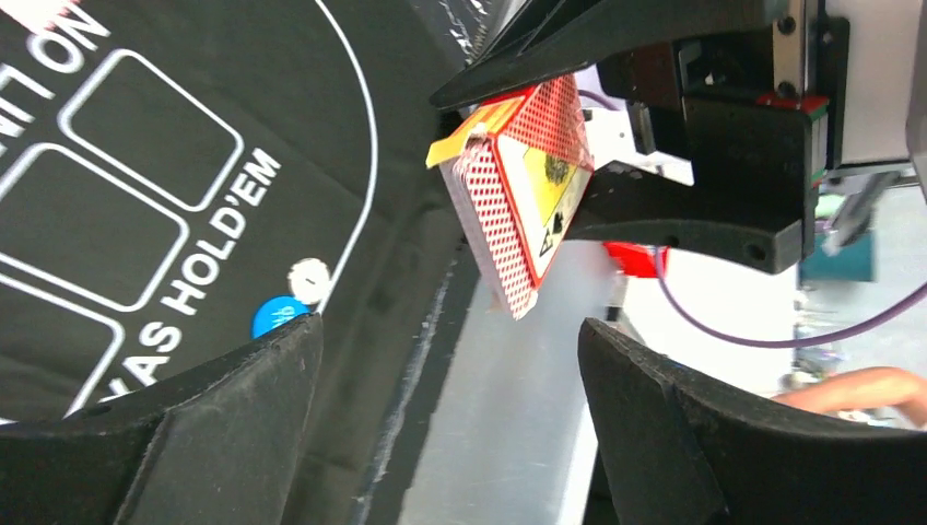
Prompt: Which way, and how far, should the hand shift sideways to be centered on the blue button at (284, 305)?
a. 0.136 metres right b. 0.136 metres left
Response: b. 0.136 metres left

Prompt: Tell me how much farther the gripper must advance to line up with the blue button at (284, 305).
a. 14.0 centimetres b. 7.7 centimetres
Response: a. 14.0 centimetres

